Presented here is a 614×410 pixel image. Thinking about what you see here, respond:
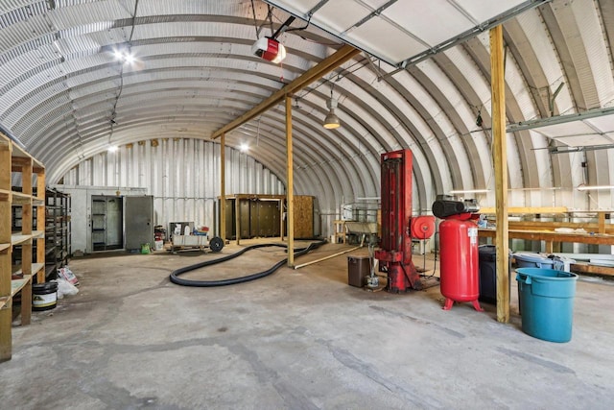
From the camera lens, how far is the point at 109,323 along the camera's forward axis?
12.6ft

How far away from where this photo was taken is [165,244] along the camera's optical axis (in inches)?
492

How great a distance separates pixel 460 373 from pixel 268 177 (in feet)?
47.2

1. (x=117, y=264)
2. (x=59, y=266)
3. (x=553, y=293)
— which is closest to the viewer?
(x=553, y=293)

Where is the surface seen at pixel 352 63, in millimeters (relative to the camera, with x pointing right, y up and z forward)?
(1054, 3263, 7047)

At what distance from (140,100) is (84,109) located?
1342 mm

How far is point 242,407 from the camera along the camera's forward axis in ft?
7.02

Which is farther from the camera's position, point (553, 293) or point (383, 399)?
point (553, 293)

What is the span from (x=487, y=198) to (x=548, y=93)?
3.04 m

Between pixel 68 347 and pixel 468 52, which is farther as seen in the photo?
pixel 468 52

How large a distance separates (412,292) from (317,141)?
769cm

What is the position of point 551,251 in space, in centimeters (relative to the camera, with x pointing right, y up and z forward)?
(519, -98, 648)

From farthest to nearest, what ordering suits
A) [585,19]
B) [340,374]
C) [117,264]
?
[117,264] → [585,19] → [340,374]

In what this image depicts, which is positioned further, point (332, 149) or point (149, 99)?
point (332, 149)

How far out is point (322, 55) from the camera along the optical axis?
6566 mm

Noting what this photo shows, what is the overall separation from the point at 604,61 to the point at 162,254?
464 inches

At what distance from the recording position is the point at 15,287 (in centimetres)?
315

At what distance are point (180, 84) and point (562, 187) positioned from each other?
385 inches

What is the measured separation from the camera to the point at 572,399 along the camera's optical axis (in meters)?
2.20

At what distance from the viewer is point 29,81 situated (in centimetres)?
514

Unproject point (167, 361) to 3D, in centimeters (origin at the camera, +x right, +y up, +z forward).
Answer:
(-129, -145, 282)

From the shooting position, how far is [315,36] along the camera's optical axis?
5977 mm

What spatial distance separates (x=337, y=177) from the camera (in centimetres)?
1267
